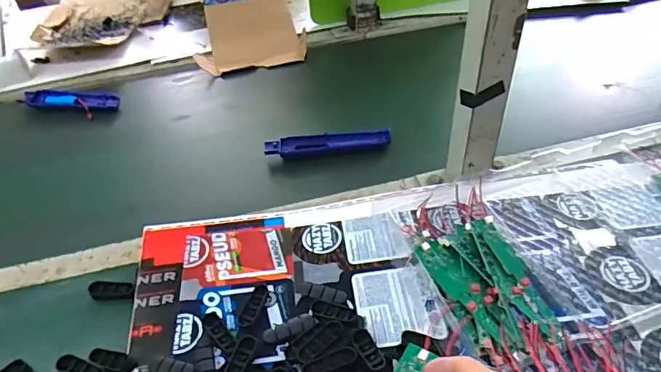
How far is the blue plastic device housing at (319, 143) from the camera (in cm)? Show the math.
Edges: (263, 151), (391, 137)
Real size ≈ 18.0 cm
Size in pixels = √((391 - 263)² + (151 - 137)²) = 129 px
Focal length ≈ 480 px
Depth = focal length × real size / size in pixels = 480 × 18.0 / 129 = 67.0 cm
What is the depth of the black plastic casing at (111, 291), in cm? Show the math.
Edges: (88, 290), (134, 290)
Real size ≈ 4.8 cm
Size in pixels = 134 - 88 = 46 px
Depth = focal length × real size / size in pixels = 480 × 4.8 / 46 = 50.1 cm
